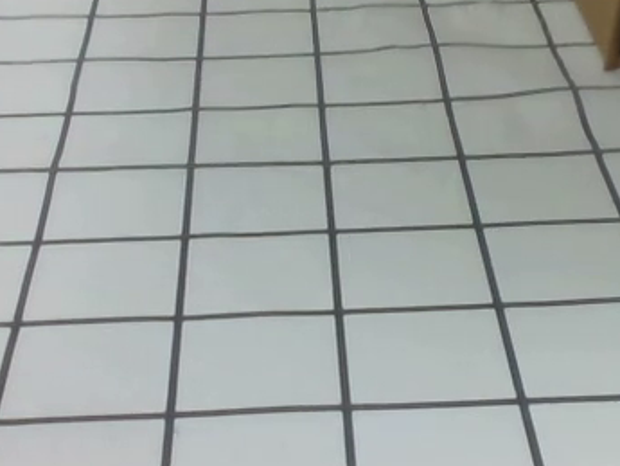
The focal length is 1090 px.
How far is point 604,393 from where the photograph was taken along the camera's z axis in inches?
11.49

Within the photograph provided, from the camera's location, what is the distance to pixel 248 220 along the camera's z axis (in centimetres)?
35.3

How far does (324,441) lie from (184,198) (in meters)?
0.116

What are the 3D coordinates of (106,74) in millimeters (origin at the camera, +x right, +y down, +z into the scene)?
(-78, -61, 426)

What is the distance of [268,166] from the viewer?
0.376m

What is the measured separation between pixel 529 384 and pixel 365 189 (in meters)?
0.099

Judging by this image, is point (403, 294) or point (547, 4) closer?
point (403, 294)

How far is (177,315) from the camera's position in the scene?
318 mm

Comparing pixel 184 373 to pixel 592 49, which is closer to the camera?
pixel 184 373

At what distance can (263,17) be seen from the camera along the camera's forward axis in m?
0.460

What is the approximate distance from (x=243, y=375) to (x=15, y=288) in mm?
80

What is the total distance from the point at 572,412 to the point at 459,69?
178 millimetres

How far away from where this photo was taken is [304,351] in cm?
30.6

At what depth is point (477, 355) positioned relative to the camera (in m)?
0.303

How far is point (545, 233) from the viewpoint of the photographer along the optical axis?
346mm

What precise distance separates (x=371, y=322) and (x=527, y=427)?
0.056 m

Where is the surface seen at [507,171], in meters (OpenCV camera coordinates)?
(0.067, -0.021, 0.372)

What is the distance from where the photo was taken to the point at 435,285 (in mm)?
327

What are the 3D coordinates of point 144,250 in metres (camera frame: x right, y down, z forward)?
(-0.052, 0.006, 0.341)

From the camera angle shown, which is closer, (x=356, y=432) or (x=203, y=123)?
(x=356, y=432)

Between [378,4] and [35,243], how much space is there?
0.641 feet
